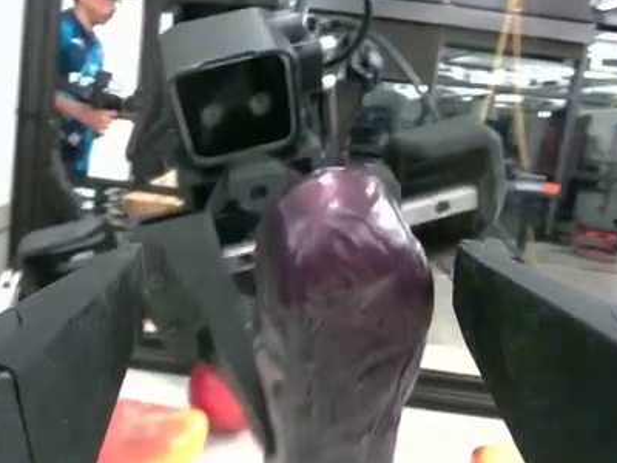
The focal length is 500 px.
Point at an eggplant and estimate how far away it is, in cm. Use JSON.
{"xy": [343, 317], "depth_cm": 9.5}
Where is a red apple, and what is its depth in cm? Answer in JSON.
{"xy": [212, 397], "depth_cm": 49.9}
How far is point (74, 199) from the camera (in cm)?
61.0
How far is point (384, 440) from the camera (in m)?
0.109
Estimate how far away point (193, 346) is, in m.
0.168
